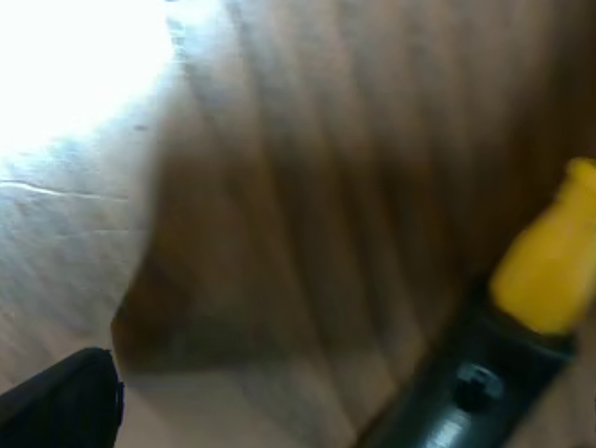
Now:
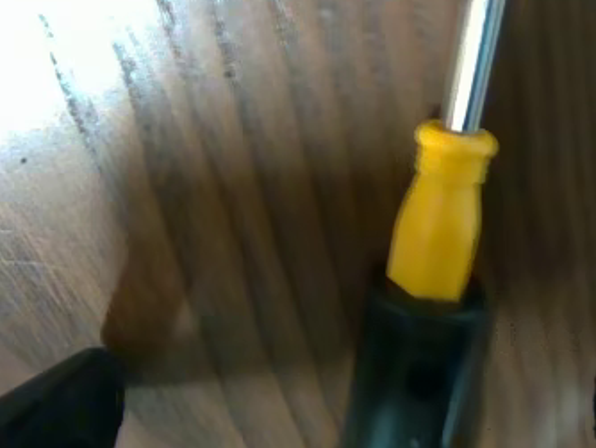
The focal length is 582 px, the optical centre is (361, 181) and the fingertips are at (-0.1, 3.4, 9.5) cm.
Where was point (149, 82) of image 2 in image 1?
[265, 45]
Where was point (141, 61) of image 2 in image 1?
[258, 21]
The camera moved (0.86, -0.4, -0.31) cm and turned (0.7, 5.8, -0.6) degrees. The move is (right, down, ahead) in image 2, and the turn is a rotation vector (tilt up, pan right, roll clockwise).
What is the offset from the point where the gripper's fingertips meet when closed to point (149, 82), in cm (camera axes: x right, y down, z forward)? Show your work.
Match in image 1: (265, 45)
Lens distortion: small
With the camera's turn undone = (265, 45) rotated by (-0.7, -5.8, 0.6) degrees = (205, 48)
Disparity in x = 205 - 149 = 56 px
Pixels from centre = 205 - 361 = -156 px
Depth = (focal length · move right - pixels from centre · move ahead) / disparity = (582 · 0.86 - (-156) · (-0.31)) / 56 = (500.52 - 48.36) / 56 = 452.16 / 56 = 8.1 cm
Right of the camera = (x - centre x) · depth / focal length = (149 - 361) · 8.1 / 582 = -3.0 cm
Down from the camera = (y - centre y) · depth / focal length = (82 - 181) · 8.1 / 582 = -1.4 cm
From the fingertips = (right, down, depth) - fingertips = (-3.0, -1.4, 8.1) - (-0.1, 3.4, 9.5) = (-2.9, -4.8, -1.4) cm
Would closing now pinch that exact spot? no
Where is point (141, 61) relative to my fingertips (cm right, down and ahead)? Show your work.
Match in image 1: (258, 21)
Lens distortion: small
With the camera's turn undone = (258, 21) rotated by (-0.7, -5.8, 0.6) degrees = (198, 24)
Disparity in x = 198 - 141 = 57 px
Pixels from centre = 198 - 361 = -163 px
Depth = (focal length · move right - pixels from centre · move ahead) / disparity = (582 · 0.86 - (-163) · (-0.31)) / 57 = (500.52 - 50.53) / 57 = 449.99 / 57 = 7.9 cm
Right of the camera = (x - centre x) · depth / focal length = (141 - 361) · 7.9 / 582 = -3.0 cm
Down from the camera = (y - centre y) · depth / focal length = (61 - 181) · 7.9 / 582 = -1.6 cm
From the fingertips = (right, down, depth) - fingertips = (-3.0, -1.6, 7.9) - (-0.1, 3.4, 9.5) = (-2.9, -5.0, -1.6) cm
Would closing now pinch that exact spot? no
